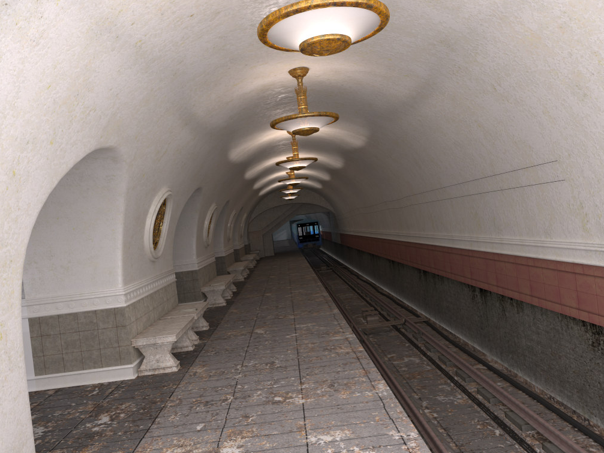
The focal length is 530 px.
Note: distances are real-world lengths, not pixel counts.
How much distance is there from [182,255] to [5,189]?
926 centimetres

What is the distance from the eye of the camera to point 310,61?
7345mm

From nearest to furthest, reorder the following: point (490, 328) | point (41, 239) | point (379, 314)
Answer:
1. point (41, 239)
2. point (490, 328)
3. point (379, 314)

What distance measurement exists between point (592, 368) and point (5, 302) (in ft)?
20.5

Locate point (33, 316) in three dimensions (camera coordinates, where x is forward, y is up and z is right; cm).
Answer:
(706, -120, -356)

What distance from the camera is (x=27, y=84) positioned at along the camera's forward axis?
365cm

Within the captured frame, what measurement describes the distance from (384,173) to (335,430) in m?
10.2

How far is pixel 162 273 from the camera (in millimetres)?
9443

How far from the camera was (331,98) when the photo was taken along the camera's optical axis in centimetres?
945

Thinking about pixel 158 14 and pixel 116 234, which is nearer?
pixel 158 14

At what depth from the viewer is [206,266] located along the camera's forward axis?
14.6 m

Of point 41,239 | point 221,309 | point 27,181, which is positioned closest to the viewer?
point 27,181

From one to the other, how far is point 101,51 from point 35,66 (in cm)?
71

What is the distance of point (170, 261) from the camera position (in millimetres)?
10132

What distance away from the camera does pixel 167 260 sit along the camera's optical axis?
9870mm

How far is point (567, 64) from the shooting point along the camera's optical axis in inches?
191

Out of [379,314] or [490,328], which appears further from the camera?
[379,314]

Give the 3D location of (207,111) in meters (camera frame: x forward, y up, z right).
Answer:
(7.82, 1.68, -1.39)

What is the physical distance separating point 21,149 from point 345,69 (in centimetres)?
495

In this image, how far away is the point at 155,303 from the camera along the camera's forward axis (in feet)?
28.5

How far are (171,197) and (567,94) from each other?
6.17 meters

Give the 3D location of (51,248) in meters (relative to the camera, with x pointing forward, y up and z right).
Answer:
(7.05, -0.29, -3.32)
